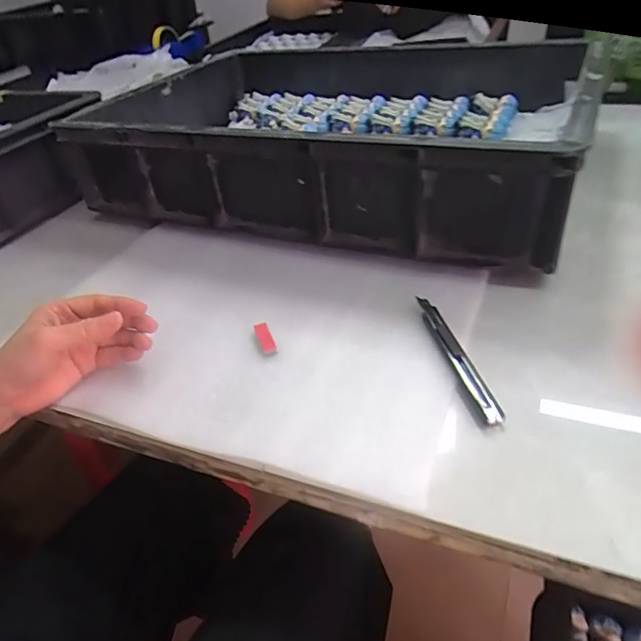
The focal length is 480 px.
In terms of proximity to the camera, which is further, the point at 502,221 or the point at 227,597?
the point at 227,597

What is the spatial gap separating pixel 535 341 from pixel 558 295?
0.06 metres

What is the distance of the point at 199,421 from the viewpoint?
35.0 centimetres

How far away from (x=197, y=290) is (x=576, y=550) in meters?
0.39

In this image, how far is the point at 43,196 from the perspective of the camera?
0.62m

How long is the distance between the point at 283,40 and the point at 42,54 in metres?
0.59

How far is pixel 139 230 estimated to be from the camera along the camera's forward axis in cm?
60.3

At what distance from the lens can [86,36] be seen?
3.425 feet

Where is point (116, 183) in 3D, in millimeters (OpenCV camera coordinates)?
(-255, -172, 601)

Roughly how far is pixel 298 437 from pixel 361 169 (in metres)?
0.24

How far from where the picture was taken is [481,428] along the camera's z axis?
324 mm

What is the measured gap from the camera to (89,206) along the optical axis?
2.103ft

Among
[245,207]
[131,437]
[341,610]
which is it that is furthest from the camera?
[245,207]

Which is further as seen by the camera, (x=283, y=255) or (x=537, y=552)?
(x=283, y=255)

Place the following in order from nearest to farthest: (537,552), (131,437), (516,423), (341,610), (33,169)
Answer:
(537,552) < (516,423) < (131,437) < (341,610) < (33,169)

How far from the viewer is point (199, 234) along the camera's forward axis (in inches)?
22.58

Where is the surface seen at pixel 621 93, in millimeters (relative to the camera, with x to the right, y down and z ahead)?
(569, -429, 907)

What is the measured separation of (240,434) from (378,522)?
0.11 metres

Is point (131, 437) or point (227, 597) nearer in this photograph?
point (131, 437)

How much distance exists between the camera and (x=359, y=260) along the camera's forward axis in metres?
0.49

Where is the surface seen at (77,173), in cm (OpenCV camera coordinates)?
(-31.3, -19.0, 61.9)

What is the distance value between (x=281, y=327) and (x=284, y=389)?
85 mm

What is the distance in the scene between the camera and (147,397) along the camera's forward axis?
14.67 inches
